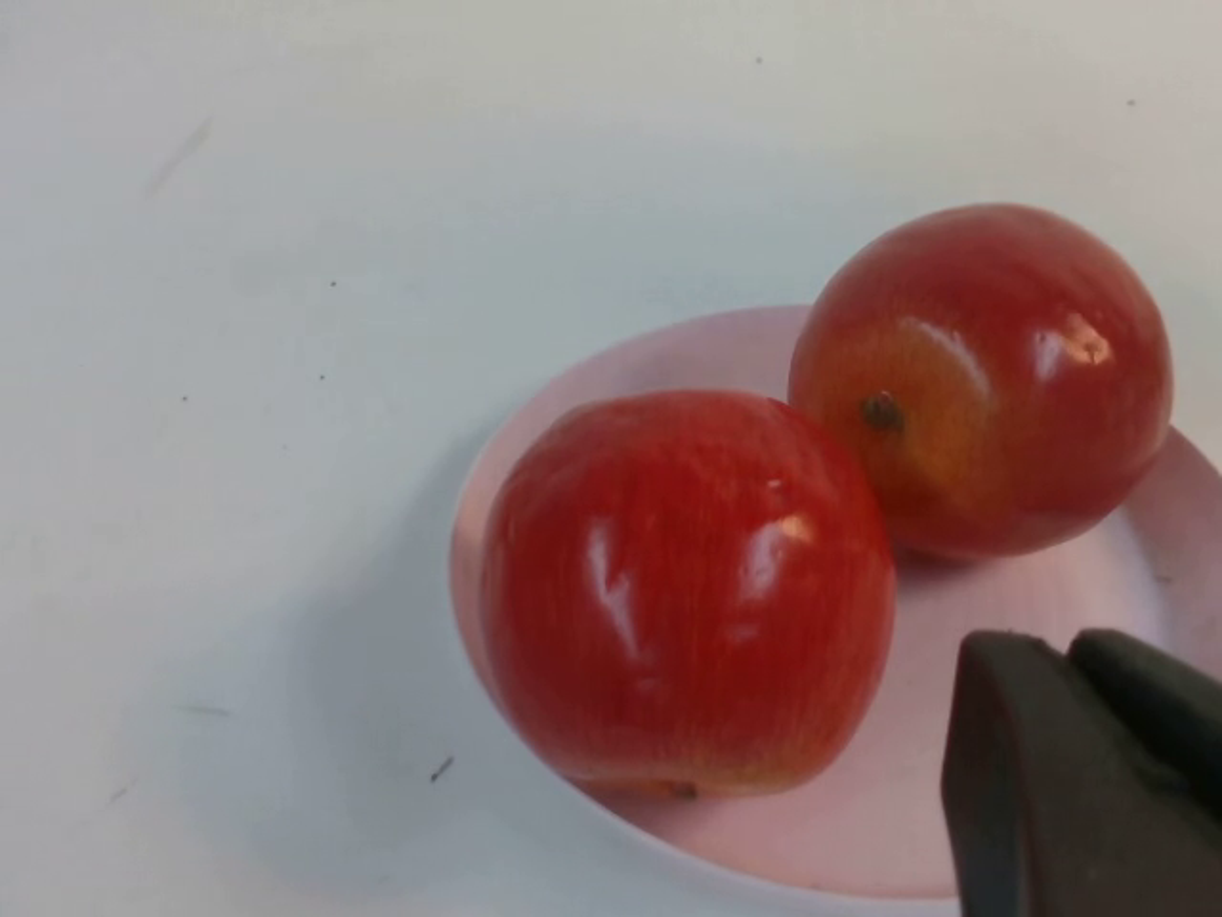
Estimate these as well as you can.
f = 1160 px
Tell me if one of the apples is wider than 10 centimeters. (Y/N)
N
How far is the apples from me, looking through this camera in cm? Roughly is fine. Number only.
19
